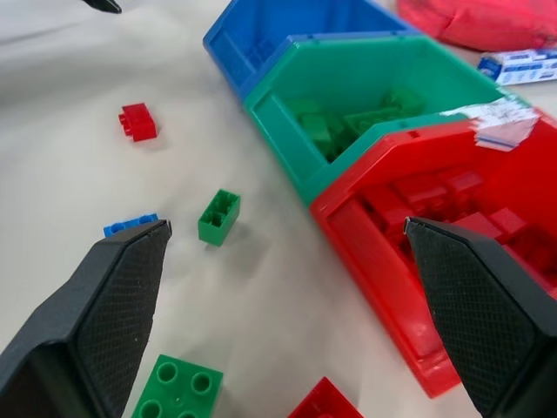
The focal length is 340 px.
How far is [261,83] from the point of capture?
272 millimetres

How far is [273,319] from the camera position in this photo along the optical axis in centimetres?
20.2

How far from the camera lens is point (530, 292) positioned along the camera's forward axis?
0.063 meters

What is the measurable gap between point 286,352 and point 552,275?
17.7 cm

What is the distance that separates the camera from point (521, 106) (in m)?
0.245

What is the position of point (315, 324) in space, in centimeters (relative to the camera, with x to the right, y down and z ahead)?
(2.4, 6.8, 20.2)

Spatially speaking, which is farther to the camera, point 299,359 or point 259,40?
point 259,40

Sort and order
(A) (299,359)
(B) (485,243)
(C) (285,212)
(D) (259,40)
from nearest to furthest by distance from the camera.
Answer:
(B) (485,243), (A) (299,359), (C) (285,212), (D) (259,40)

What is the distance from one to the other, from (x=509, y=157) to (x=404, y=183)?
0.100 metres

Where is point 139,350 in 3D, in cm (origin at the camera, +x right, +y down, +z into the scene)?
(-3.0, 3.2, 7.7)

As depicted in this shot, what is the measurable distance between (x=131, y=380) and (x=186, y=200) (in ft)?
0.616

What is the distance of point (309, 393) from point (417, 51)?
29.2 centimetres

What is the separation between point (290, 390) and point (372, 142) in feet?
0.469

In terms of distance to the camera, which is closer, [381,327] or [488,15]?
[381,327]

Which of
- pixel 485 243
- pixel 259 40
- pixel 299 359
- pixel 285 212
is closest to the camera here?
pixel 485 243

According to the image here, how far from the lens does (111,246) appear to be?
0.244 feet

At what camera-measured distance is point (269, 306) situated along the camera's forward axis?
0.207m

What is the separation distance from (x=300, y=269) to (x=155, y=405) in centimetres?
11.5

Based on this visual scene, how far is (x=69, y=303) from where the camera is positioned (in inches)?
2.37

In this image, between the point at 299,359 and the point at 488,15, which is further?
the point at 488,15

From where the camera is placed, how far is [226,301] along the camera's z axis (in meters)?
0.207

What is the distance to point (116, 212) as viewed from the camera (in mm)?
236

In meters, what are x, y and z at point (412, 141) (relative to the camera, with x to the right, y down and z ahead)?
(0.079, -0.038, 0.196)
